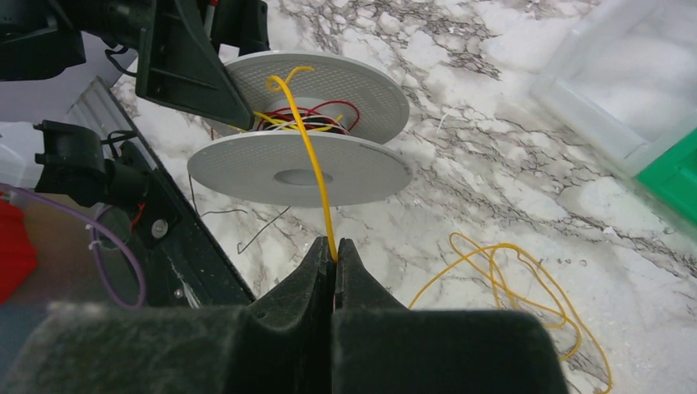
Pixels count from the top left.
For the spot at (569, 259) versus the spot at (344, 253), the deeper object is the spot at (569, 259).
Between the spot at (491, 272) and the spot at (225, 275), the nearer to the camera turns out to be the spot at (491, 272).
Looking at the spot at (437, 232) and the spot at (376, 125), the camera sits closer to the spot at (376, 125).
The image puts the spot at (438, 218) at a depth of 15 inches.
